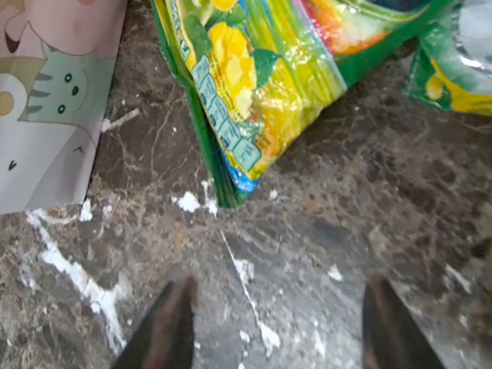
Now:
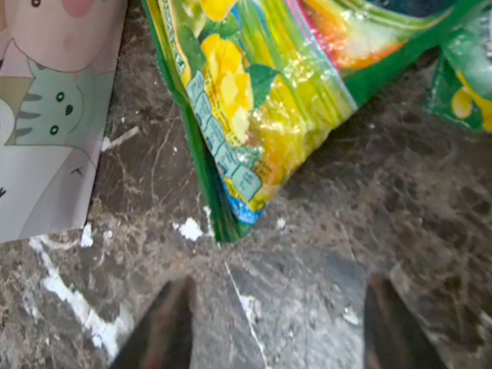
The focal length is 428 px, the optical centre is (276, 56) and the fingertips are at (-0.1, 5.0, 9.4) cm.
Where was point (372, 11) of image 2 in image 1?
[363, 5]
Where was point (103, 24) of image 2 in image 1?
[109, 12]
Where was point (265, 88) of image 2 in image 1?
[267, 70]
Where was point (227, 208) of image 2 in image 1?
[227, 178]
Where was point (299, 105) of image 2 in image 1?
[297, 85]
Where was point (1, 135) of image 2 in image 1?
[14, 111]
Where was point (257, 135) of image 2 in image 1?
[259, 111]
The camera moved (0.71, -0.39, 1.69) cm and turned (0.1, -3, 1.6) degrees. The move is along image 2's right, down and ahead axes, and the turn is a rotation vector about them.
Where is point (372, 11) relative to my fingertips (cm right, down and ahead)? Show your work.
In image 1: (363, 5)
Lens distortion: small
Corrected for the turn = (363, 5) rotated by (-0.1, 3, -1.6) degrees = (385, 2)
Parallax in x = 385 − 372 = 13 px
Pixels from centre = 385 − 276 = 109 px
Depth = (focal length × move right − pixels from centre × move ahead) ÷ parallax = (428 × 0.71 − 109 × 1.69) ÷ 13 = (303.88 − 184.21) ÷ 13 = 119.67 ÷ 13 = 9.2 cm
Right of the camera = (x − centre x) × depth ÷ focal length = (372 − 276) × 9.2 ÷ 428 = 2.1 cm
Down from the camera = (y − centre y) × depth ÷ focal length = (11 − 56) × 9.2 ÷ 428 = -1.0 cm
Offset = (right, down, depth) − fingertips = (2.1, -1.0, 9.2) − (-0.1, 5.0, 9.4) = (2.2, -6.0, -0.2) cm
Is that point where the fingertips would close? no
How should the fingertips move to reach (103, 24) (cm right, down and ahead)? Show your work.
In image 1: (109, 12)
Lens distortion: small
Corrected for the turn = (109, 12) rotated by (-0.1, 3, -1.6) degrees = (133, 18)
Parallax in x = 133 − 103 = 30 px
Pixels from centre = 133 − 276 = -143 px
Depth = (focal length × move right − pixels from centre × move ahead) ÷ parallax = (428 × 0.71 − (-143) × 1.69) ÷ 30 = (303.88 − (-241.67)) ÷ 30 = 545.55 ÷ 30 = 18.2 cm
Right of the camera = (x − centre x) × depth ÷ focal length = (103 − 276) × 18.2 ÷ 428 = -7.4 cm
Down from the camera = (y − centre y) × depth ÷ focal length = (24 − 56) × 18.2 ÷ 428 = -1.4 cm
Offset = (right, down, depth) − fingertips = (-7.4, -1.4, 18.2) − (-0.1, 5.0, 9.4) = (-7.3, -6.4, 8.8) cm
Is that point where the fingertips would close? no
